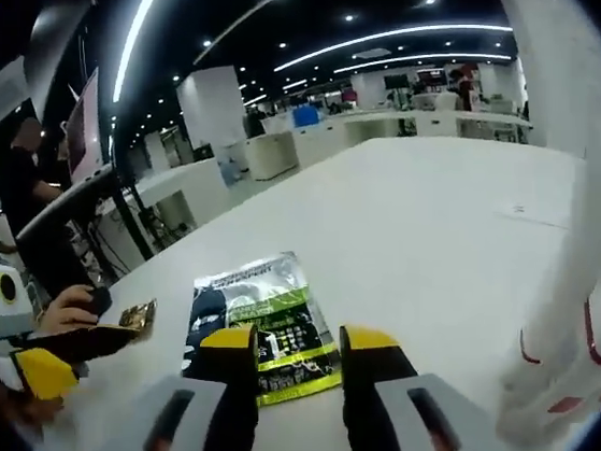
Query: What's the depth of point (367, 135) in this frame? Tell me briefly.
Result: Looks like 8.5 ft.
Query: How far is the green sachet at (261, 324) away from point (139, 121)? Tell me briefly.
Result: I'd say 19.4 ft.
Query: Distance of the green sachet at (261, 324) from the lens? Tell me briefly.
Result: 0.6 ft.
